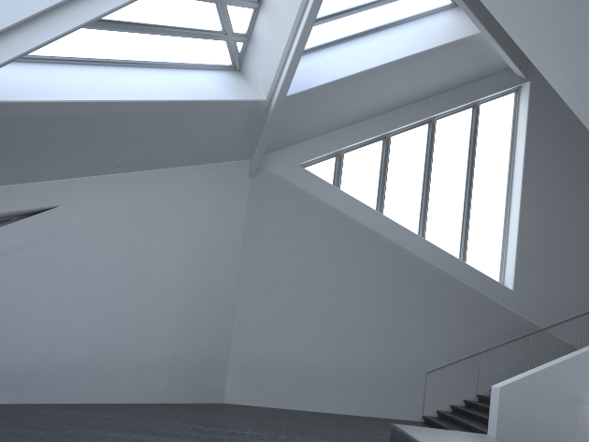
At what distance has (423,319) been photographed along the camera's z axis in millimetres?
21606

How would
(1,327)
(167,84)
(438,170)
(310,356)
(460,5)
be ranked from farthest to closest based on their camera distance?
1. (438,170)
2. (310,356)
3. (460,5)
4. (167,84)
5. (1,327)

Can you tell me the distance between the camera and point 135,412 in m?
15.3

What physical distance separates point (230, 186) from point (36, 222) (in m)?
5.94

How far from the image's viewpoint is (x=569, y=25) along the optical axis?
42.1 ft

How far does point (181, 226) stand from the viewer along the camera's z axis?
60.2ft

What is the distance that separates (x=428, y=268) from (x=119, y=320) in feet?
28.8

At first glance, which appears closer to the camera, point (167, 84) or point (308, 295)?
point (167, 84)

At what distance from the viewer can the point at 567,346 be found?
2278cm

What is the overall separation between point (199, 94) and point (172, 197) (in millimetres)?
2411

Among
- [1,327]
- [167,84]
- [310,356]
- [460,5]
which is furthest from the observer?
[310,356]

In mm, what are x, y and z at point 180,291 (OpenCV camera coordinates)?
(-2528, 1573, 18369)

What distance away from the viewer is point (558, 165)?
2332 centimetres

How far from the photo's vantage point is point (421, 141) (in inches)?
899

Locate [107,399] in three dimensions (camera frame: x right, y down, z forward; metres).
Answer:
(-3.74, 3.57, 16.44)

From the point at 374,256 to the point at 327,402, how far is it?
3.90 meters

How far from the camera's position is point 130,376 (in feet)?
55.8

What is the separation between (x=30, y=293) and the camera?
48.3 ft

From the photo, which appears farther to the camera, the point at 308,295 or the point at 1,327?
the point at 308,295

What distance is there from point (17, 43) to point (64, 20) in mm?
775

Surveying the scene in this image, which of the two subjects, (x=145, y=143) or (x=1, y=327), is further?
(x=145, y=143)

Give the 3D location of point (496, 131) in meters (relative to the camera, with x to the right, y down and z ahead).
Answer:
(5.70, -2.51, 23.55)

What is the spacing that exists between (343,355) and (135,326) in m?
6.02
